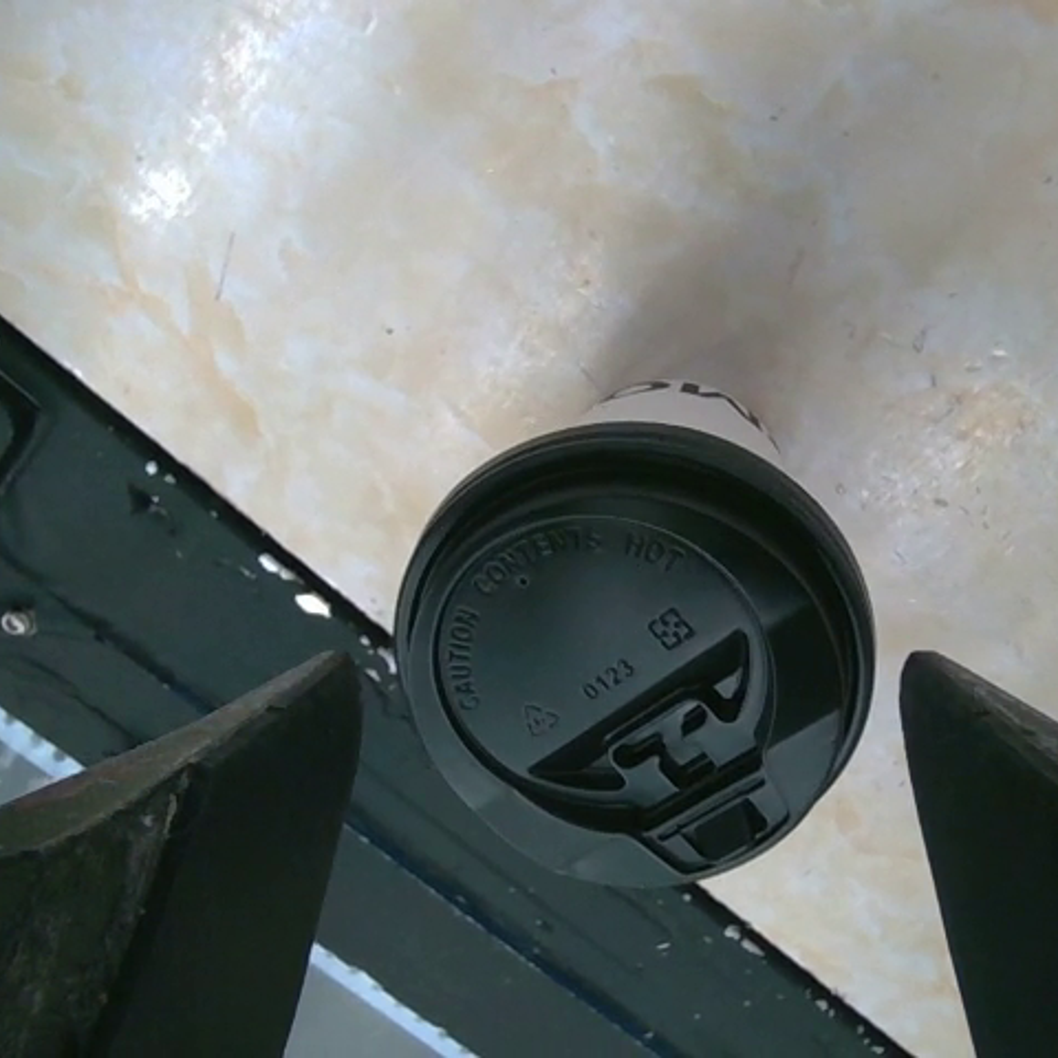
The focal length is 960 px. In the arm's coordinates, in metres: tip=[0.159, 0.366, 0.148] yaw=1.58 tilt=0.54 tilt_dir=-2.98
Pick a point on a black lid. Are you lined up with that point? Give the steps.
Black lid: at (638, 638)
Going straight down, the gripper lands at: (637, 634)
Gap right in the picture ≈ 0.000 m
Gap up in the picture ≈ 0.000 m
Picture right, in the arm's axes = (cos(yaw), sin(yaw)) = (cos(1.58), sin(1.58)) = (-0.009, 1.000)
Picture up, in the arm's axes = (-sin(yaw), cos(yaw)) = (-1.000, -0.009)
Move = gap right * picture right + gap up * picture up = 0.000 * (-0.009, 1.000) + 0.000 * (-1.000, -0.009) = (0.000, 0.000) m
Target = tip + move = (0.159, 0.366) + (0.000, 0.000) = (0.159, 0.366) m
Length of the move = sqrt(0.000^2 + 0.000^2) = 0.000 m
Lined up (within 0.02 m)? 0.000 < 0.02, so yes
